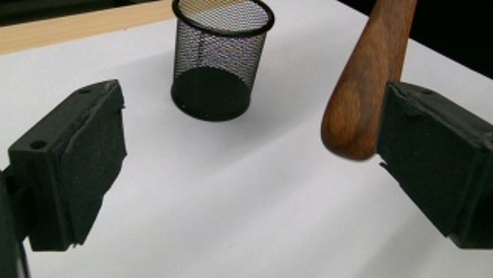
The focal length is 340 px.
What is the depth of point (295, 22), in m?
0.526
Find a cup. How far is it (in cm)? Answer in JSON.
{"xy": [225, 19], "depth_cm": 34.1}
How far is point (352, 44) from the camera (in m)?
0.501
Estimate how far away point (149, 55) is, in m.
0.397
